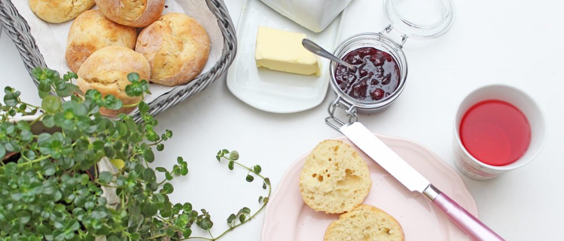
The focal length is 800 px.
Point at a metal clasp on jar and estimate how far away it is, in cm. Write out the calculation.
Position in the image: (344, 107)
Edge pixels: (325, 122), (353, 105)
Size in pixels = √((353 - 325)² + (122 - 105)²) = 33 px
Actual size ≈ 3.2 cm
Depth = focal length × actual size / size in pixels = 800 × 3.2 / 33 = 77.6 cm
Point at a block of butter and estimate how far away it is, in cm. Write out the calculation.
Position in the image: (285, 52)
Edge pixels: (256, 39), (320, 68)
Size in pixels = √((320 - 256)² + (68 - 39)²) = 70 px
Actual size ≈ 6.9 cm
Depth = focal length × actual size / size in pixels = 800 × 6.9 / 70 = 78.9 cm
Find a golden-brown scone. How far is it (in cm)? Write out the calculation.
Position in the image: (174, 48)
Edge pixels: (172, 13), (176, 85)
Size in pixels = √((176 - 172)² + (85 - 13)²) = 72 px
Actual size ≈ 6.9 cm
Depth = focal length × actual size / size in pixels = 800 × 6.9 / 72 = 76.7 cm
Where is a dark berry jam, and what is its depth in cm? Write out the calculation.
Position in the image: (368, 74)
Edge pixels: (335, 75), (399, 74)
Size in pixels = √((399 - 335)² + (75 - 74)²) = 64 px
Actual size ≈ 6.2 cm
Depth = focal length × actual size / size in pixels = 800 × 6.2 / 64 = 77.5 cm
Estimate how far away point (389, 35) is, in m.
0.816
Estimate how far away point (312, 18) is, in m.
0.789
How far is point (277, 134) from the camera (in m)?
0.801
